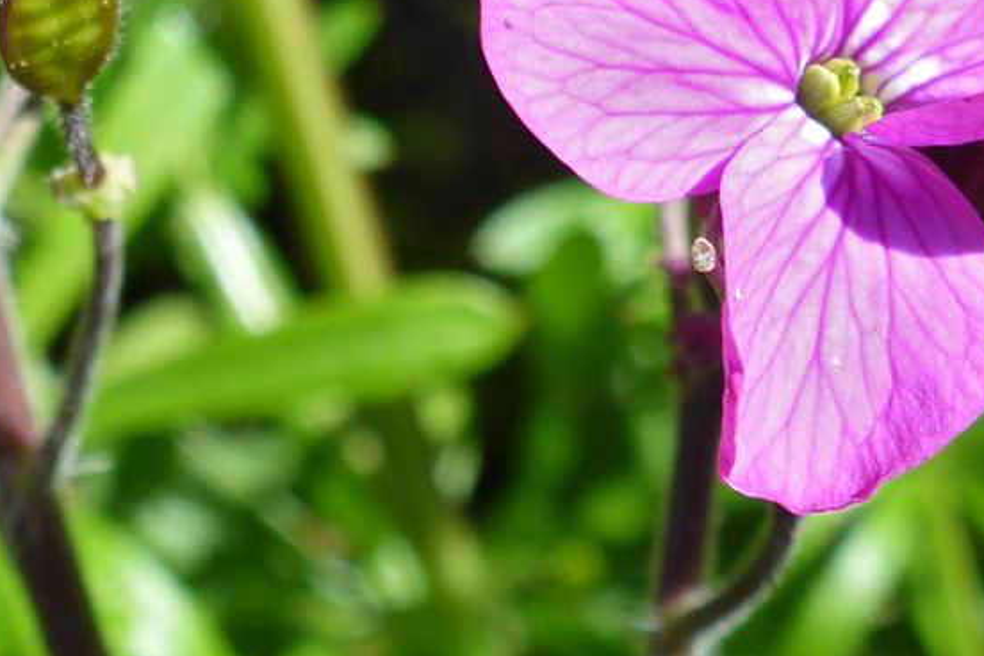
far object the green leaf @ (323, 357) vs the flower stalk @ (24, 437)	green leaf
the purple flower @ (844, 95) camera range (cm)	9
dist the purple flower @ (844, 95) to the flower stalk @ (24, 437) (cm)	4
